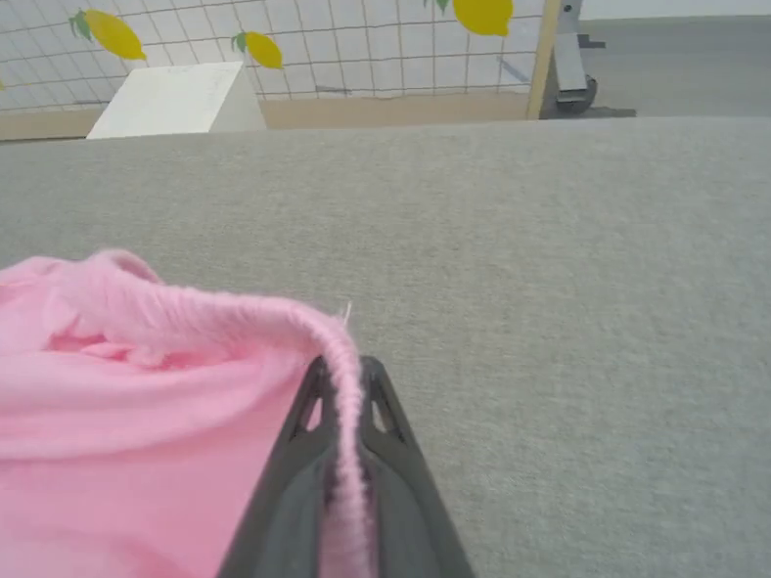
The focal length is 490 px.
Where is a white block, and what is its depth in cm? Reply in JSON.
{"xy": [174, 99], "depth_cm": 77.0}
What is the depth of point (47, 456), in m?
0.177
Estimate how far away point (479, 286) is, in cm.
22.4
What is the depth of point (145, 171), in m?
0.325
